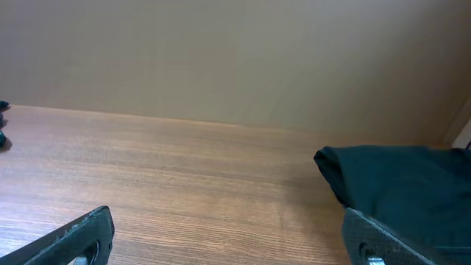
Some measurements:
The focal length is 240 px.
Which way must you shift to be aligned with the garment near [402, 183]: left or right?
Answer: The answer is right.
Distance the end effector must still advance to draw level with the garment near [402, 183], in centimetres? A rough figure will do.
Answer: Roughly 16 centimetres.
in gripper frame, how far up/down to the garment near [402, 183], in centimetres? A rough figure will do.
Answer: The gripper should go 10 centimetres down.
